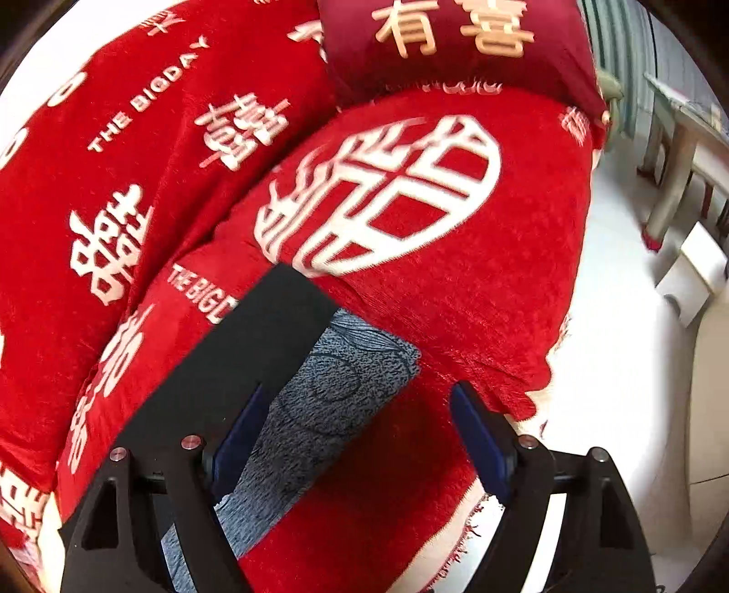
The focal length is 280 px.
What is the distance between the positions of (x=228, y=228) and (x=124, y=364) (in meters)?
0.263

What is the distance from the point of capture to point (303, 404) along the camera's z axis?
16.7 cm

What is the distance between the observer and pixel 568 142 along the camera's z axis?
236 millimetres

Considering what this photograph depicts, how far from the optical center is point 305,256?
26.5 centimetres

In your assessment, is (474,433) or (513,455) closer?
(513,455)

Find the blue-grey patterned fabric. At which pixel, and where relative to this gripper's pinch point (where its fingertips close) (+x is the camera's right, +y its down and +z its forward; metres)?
(328, 392), offset (-0.019, 0.014, 0.040)

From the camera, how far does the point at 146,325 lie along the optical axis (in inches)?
12.65

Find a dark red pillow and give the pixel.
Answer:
[455,44]

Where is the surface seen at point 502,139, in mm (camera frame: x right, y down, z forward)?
(172, -202, 255)

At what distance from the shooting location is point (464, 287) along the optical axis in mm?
194

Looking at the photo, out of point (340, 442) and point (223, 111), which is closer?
point (340, 442)

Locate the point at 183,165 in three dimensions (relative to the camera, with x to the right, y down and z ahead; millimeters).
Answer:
(-288, -239, 353)

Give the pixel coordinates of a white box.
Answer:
[693,274]

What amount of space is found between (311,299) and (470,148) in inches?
9.51

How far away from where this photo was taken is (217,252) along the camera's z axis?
0.367m

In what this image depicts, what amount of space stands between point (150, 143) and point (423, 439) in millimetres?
570

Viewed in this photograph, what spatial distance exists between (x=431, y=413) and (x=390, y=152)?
281 millimetres

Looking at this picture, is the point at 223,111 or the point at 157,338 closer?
the point at 157,338

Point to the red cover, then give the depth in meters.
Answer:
[455,292], 0.194 meters

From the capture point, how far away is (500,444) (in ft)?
0.234

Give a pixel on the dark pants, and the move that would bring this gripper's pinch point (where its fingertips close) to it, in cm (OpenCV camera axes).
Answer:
(255,338), offset (-7.1, -1.8, 5.4)

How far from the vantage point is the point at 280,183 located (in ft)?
1.221
